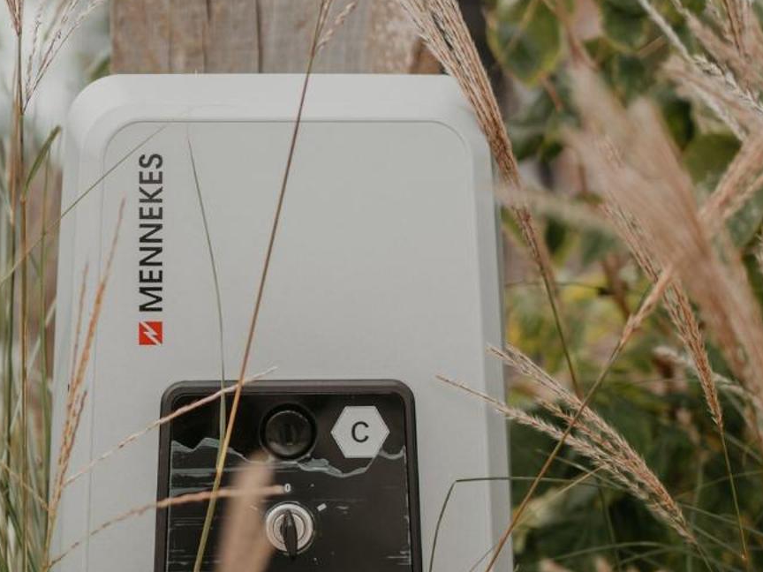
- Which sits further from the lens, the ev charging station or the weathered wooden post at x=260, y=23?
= weathered wooden post
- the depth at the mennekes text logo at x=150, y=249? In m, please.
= 0.866
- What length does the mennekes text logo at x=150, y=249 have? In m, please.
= 0.084
